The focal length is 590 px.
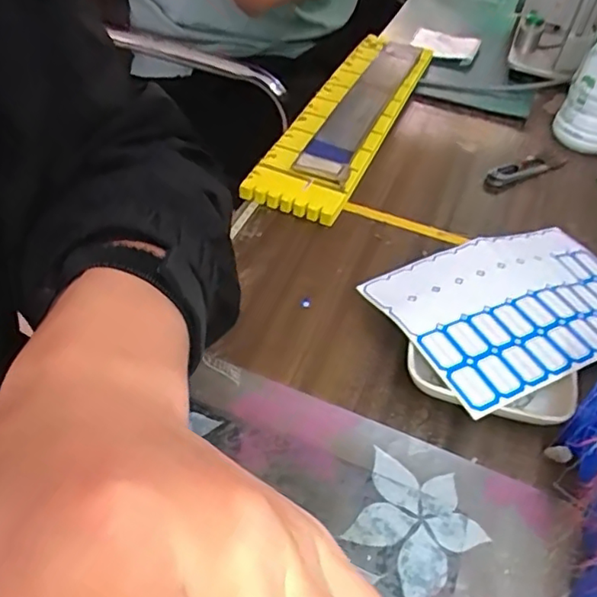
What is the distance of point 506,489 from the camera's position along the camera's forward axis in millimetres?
322

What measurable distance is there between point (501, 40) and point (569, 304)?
0.543 m

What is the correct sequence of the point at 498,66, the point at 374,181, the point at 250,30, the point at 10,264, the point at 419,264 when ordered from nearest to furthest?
the point at 10,264
the point at 419,264
the point at 374,181
the point at 498,66
the point at 250,30

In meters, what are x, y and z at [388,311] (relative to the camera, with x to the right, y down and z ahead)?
(0.057, 0.008, 0.376)

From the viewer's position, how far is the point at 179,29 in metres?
0.850

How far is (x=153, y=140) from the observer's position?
308 millimetres

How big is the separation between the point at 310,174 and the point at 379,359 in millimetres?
194

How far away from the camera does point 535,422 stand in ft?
1.113

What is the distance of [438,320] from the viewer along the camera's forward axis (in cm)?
37.3

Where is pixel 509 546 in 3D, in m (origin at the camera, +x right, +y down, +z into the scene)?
(0.105, 0.124, 0.300)

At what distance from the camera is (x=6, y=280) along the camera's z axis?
10.47 inches

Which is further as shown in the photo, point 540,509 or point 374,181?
point 374,181

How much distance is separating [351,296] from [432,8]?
68.4cm

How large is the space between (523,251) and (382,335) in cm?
14.5

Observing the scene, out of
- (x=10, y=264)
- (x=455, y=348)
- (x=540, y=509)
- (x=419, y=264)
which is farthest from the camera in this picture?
(x=419, y=264)

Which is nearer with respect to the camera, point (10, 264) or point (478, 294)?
point (10, 264)

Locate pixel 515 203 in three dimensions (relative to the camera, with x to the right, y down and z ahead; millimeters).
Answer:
(197, -86, 538)

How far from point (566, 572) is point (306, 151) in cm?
36.2

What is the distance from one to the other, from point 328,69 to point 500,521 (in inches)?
29.43

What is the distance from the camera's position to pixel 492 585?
0.937 feet

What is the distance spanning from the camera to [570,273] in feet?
1.423

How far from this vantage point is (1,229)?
0.840ft

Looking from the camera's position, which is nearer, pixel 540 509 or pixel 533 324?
pixel 540 509
